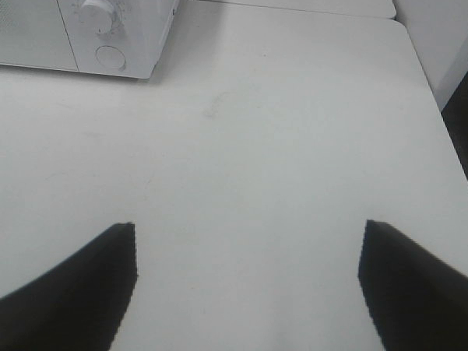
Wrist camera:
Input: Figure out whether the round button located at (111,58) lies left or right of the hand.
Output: left
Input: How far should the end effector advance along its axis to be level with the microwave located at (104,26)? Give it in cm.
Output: 35 cm
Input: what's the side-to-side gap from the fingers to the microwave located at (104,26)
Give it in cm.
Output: left by 15 cm
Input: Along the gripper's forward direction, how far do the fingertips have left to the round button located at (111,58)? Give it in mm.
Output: 388 mm
